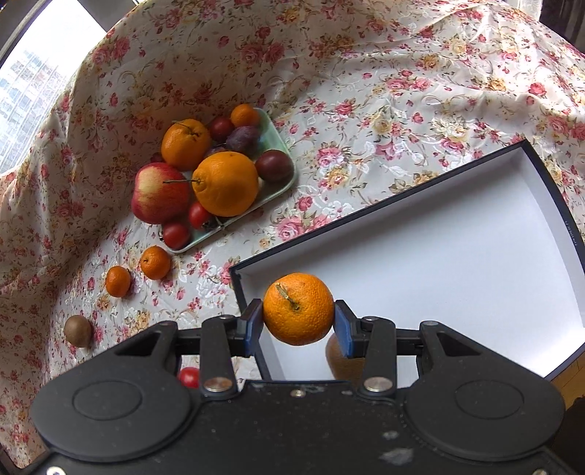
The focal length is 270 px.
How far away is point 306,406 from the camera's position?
5.0 cm

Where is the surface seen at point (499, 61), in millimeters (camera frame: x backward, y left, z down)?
(-242, -281, -252)

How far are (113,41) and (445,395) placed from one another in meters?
0.407

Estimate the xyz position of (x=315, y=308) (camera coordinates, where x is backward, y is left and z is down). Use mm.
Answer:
(-121, -7, 31)

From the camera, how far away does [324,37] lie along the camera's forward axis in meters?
0.306

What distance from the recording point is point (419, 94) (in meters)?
0.269

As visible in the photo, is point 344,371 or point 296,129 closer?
point 344,371

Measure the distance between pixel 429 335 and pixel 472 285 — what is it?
17.8 centimetres

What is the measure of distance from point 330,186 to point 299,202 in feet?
0.119

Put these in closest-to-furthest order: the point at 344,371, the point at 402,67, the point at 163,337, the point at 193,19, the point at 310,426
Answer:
the point at 310,426 < the point at 163,337 < the point at 344,371 < the point at 193,19 < the point at 402,67

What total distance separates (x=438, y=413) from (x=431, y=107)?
0.317m

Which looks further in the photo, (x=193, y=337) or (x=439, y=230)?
(x=439, y=230)

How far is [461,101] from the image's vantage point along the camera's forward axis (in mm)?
244

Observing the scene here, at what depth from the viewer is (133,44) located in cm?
21.6

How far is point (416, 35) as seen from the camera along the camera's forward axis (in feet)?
1.002

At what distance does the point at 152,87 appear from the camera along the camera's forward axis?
0.846 feet

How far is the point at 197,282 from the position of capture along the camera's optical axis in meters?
0.292

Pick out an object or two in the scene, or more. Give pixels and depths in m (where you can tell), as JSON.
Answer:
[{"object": "brown kiwi", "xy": [342, 360]}, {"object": "stemmed orange mandarin", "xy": [298, 309], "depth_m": 0.120}, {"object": "window", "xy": [29, 77]}]
